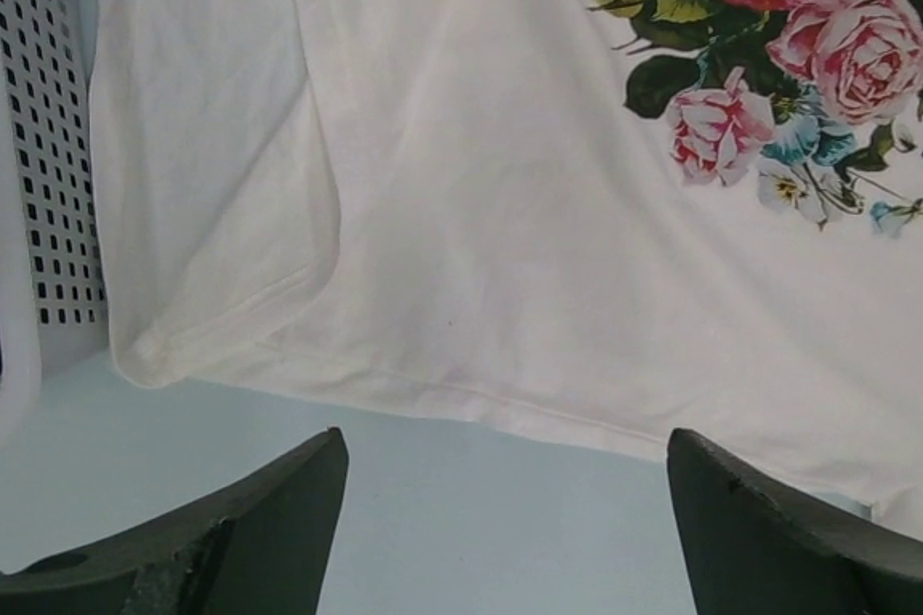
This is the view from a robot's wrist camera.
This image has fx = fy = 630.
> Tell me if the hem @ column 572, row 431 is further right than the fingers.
yes
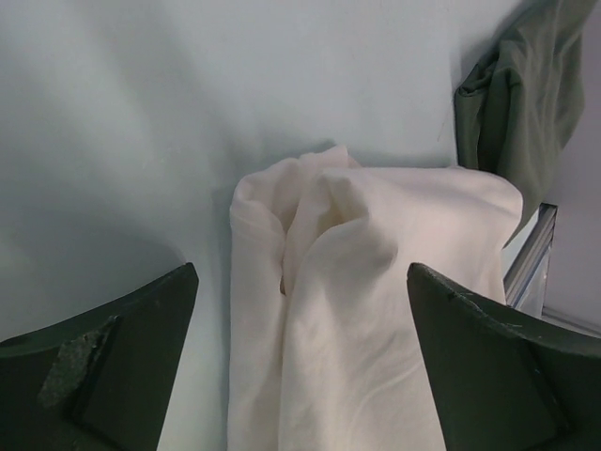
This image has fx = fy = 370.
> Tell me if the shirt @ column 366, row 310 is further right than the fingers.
yes
